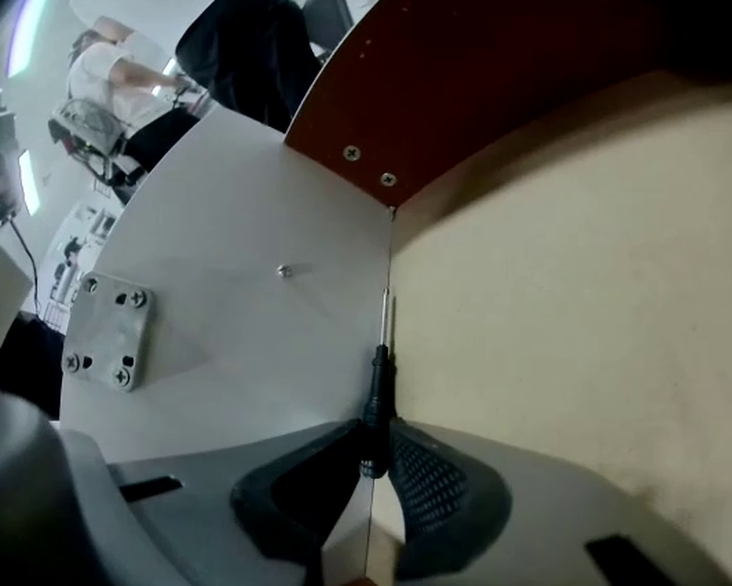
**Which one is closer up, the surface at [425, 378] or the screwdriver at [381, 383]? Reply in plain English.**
In the depth comparison of the surface at [425, 378] and the screwdriver at [381, 383], the closer one is the surface at [425, 378].

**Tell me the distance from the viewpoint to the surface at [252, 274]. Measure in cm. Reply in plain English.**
In this image, the depth of the surface at [252, 274] is roughly 10cm.

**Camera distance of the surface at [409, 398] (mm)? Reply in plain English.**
From the lens, the surface at [409, 398] is about 103mm away.

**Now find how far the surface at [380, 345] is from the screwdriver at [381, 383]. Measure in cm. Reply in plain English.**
From the screwdriver at [381, 383] to the surface at [380, 345] it is 2cm.

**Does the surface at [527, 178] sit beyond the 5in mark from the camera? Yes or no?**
No.

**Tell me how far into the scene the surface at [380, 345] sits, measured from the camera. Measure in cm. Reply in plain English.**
The distance between the lens and the surface at [380, 345] is 12cm.

